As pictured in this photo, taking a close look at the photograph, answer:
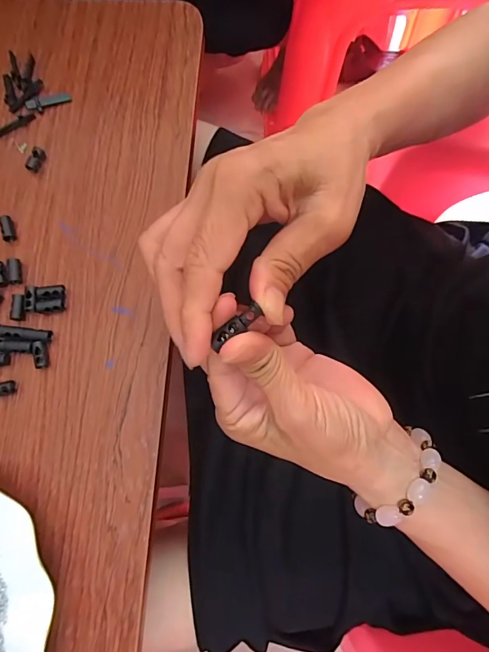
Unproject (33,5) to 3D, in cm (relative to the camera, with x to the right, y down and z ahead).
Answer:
(-18.6, -28.2, 36.8)

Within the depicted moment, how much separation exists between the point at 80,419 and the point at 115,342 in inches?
2.26

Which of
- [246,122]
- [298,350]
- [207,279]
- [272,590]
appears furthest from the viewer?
[246,122]

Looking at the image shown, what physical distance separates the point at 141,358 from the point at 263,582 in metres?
0.210

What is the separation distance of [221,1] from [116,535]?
55.8 centimetres

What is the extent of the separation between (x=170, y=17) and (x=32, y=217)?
214mm

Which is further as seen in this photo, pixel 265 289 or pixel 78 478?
pixel 78 478

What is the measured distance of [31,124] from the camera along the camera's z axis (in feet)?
1.127

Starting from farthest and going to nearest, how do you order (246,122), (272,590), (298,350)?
(246,122)
(272,590)
(298,350)

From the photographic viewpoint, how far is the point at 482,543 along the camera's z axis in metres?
0.234

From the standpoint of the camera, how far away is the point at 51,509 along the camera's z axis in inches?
10.72

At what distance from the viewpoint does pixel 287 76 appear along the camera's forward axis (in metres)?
0.664

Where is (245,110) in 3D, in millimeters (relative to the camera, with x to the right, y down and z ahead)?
(2, -519, 1009)

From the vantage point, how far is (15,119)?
13.35 inches

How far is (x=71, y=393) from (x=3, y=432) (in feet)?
0.173

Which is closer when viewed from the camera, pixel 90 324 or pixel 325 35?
pixel 90 324

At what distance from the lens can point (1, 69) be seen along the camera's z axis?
357mm

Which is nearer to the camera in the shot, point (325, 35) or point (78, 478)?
point (78, 478)

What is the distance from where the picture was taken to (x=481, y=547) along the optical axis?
0.766ft

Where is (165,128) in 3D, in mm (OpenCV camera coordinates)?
(-64, -159, 337)

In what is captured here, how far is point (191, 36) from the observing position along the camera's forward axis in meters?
0.360

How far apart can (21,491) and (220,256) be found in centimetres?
21.9

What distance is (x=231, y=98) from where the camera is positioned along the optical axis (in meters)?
0.981
